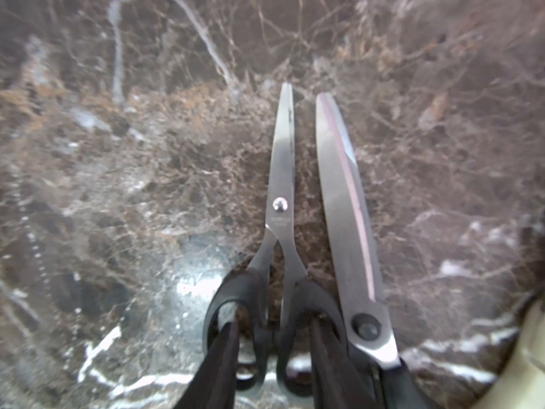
Question: Where along the depth axis is pixel [186, 318], counting from the camera?
Answer: 101 millimetres

Question: Checking: how far is pixel [2, 59] from my camera right now?
Answer: 86 millimetres

Question: Compute the depth of pixel [210, 58] in camera coordinates.
Answer: 82 millimetres

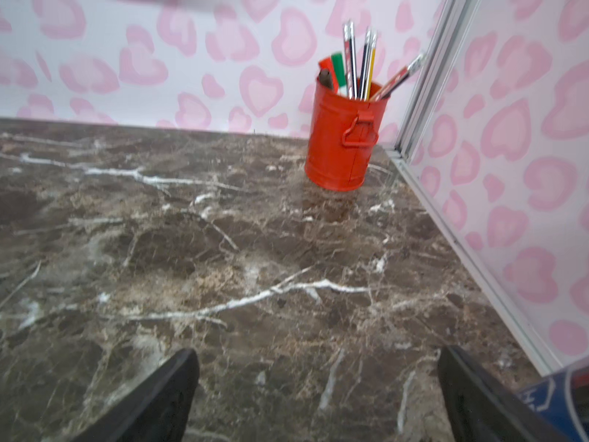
Question: Where along the depth axis is pixel [328, 237], counting from the camera?
Answer: 277 millimetres

Question: Checking: how far is pixel [203, 202] from my camera right now?
Answer: 298 millimetres

Question: Compute the depth of pixel [50, 137] in camera coordinates.
Answer: 362 millimetres

